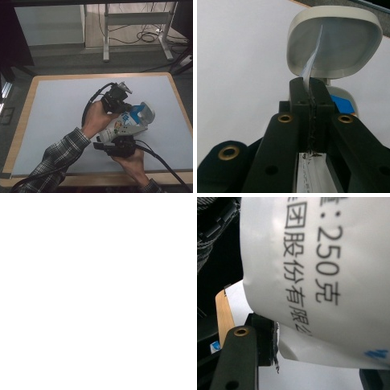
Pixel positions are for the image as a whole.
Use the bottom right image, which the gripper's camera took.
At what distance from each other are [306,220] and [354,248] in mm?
16

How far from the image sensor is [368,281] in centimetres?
4.5

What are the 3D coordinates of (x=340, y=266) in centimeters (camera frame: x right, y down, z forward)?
(1.3, -0.7, 4.8)

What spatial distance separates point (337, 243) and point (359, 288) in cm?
1.3

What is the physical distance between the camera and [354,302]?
49 millimetres

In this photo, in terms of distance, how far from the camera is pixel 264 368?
210 millimetres

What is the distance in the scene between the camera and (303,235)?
1.99 inches

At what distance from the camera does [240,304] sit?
36.4 centimetres

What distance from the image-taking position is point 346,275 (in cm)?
4.8

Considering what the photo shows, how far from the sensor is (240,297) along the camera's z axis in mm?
385

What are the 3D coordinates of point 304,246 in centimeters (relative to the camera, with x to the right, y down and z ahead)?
(0.3, -1.4, 5.1)

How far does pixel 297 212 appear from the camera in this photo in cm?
5.0
